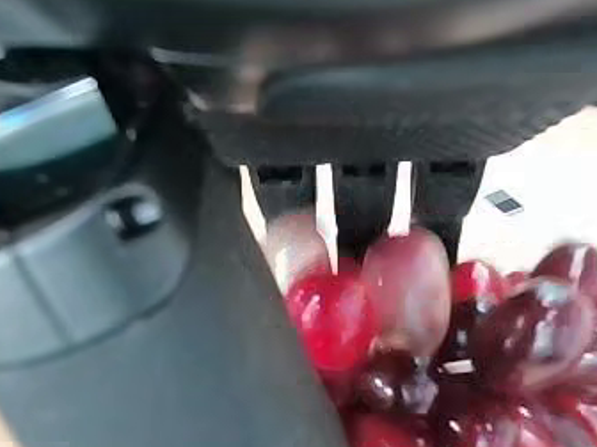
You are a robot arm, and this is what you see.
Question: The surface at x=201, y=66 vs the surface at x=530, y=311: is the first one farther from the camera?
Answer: No

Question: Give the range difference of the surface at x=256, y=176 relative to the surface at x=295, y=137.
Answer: ~0.052 meters

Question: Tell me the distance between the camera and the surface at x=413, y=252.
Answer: ~0.105 meters

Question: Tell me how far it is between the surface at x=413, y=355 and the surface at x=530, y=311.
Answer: ~0.024 meters

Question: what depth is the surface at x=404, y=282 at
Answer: ~0.104 meters

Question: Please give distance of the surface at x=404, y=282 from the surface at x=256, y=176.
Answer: ~0.040 meters

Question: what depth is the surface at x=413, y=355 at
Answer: ~0.105 meters

